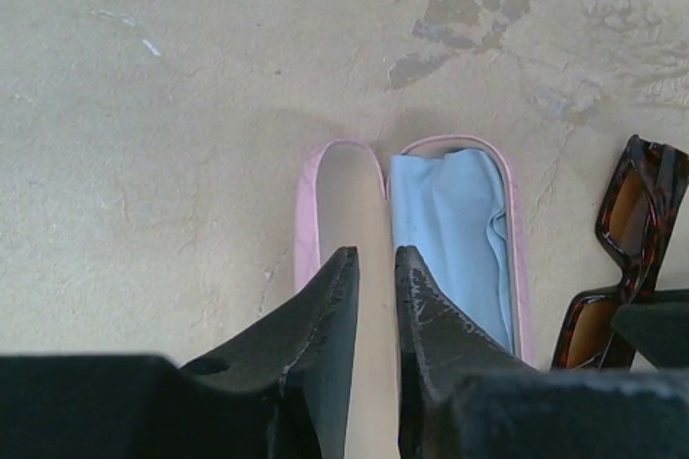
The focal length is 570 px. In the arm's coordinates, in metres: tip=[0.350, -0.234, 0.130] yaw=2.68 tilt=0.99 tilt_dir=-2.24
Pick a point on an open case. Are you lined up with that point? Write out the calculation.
Open case: at (343, 210)
Where the gripper would land if lowered straight down: (311, 248)
Error right in the picture ≈ 0.015 m
Error up in the picture ≈ 0.017 m
Picture right, in the arm's axes = (cos(yaw), sin(yaw)) = (cos(2.68), sin(2.68)) = (-0.895, 0.445)
Picture up, in the arm's axes = (-sin(yaw), cos(yaw)) = (-0.445, -0.895)
Move = error right · picture right + error up · picture up = 0.015 · (-0.895, 0.445) + 0.017 · (-0.445, -0.895) = (-0.021, -0.009) m
Target = tip + move = (0.350, -0.234) + (-0.021, -0.009) = (0.329, -0.243) m
Distance to move = √((-0.021)² + (-0.009)²) = 0.023 m
Lined up (within 0.02 m)? 0.023 ≥ 0.02, so no
